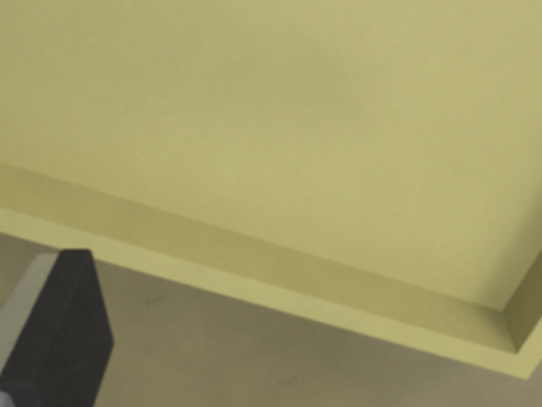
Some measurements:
Question: Distance from point (321,388) to point (488,191)? Report lengths in cm.
Answer: Between point (488,191) and point (321,388), the distance is 9.5 cm.

Question: How far are point (155,60) and point (314,260) from each other? Report lengths in cm.
Answer: The direct distance between point (155,60) and point (314,260) works out to 7.5 cm.

Question: Judging by depth only, is point (314,260) nearer to the viewer than point (155,60)?
Answer: nope

Question: Say the depth of point (321,388). Report lengths in cm.
Answer: From the viewpoint of this photo, point (321,388) is 25.1 cm away.

